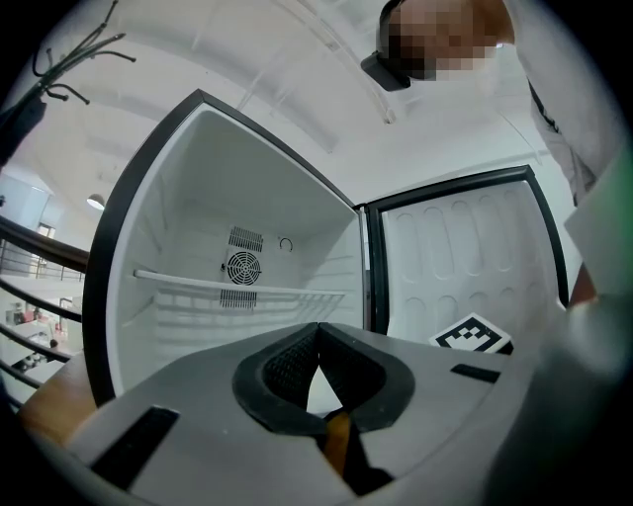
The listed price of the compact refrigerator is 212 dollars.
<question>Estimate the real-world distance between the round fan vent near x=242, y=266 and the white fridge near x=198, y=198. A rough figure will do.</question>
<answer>18 centimeters</answer>
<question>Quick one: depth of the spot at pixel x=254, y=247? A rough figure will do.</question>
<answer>37 centimeters</answer>
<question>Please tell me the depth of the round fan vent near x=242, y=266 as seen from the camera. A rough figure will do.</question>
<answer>34 centimeters</answer>
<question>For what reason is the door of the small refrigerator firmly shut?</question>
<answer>It is not shut; it is open.</answer>
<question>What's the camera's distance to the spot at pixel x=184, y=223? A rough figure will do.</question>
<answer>25 centimeters</answer>
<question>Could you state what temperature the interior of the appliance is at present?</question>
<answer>The photo cannot show its temperature.</answer>
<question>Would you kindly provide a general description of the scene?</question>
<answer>A wide-angle view over a gripper shows a small refrigerator standing with its door open. A person whose face is blurred leans in at the upper right beneath a pale ceiling. Dark railings and part of a bright indoor space are visible at the left.</answer>
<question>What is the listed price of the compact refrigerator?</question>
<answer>The listed price of the compact refrigerator is 212 dollars.</answer>
